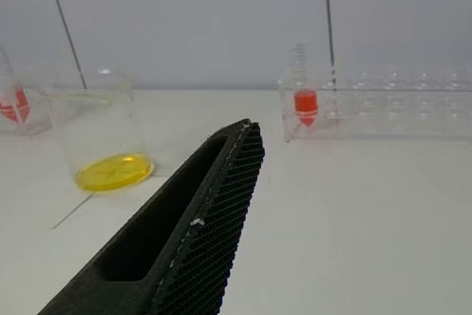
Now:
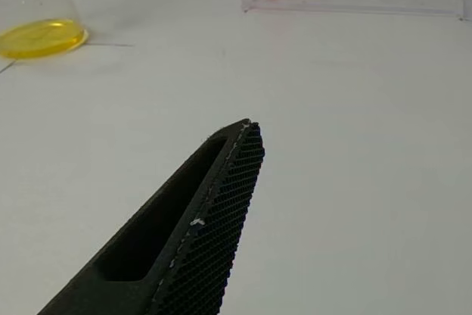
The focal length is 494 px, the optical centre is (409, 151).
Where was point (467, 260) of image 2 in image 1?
out of view
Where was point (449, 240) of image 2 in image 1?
out of view
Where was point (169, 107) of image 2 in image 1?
hidden
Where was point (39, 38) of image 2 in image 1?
[115, 172]
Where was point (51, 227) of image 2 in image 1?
out of view
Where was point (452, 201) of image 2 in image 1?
out of view
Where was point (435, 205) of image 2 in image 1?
out of view
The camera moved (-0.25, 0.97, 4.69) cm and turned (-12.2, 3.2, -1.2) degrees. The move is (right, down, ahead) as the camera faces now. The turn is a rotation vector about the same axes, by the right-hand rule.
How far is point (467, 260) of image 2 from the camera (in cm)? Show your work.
In image 1: out of view, so can't triangulate
Depth by eye ≈ 27.1 cm
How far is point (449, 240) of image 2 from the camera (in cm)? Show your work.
In image 1: out of view, so can't triangulate
Depth by eye ≈ 28.3 cm
